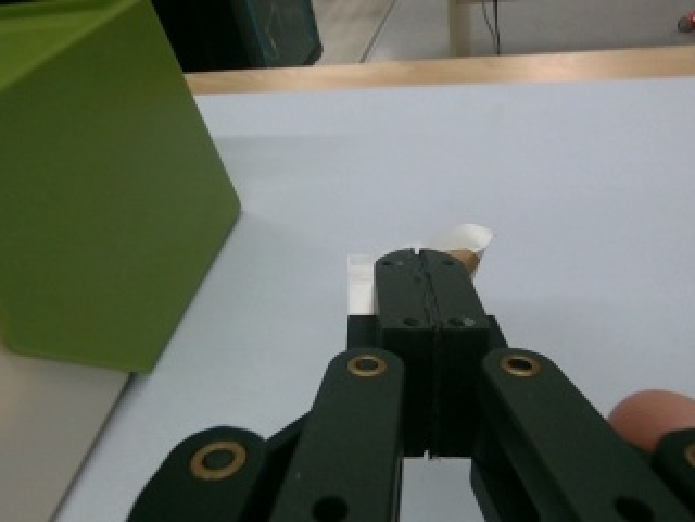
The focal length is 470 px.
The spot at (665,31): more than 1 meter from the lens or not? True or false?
true

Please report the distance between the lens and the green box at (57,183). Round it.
approximately 0.18 meters

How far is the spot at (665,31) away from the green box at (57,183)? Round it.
approximately 2.22 meters

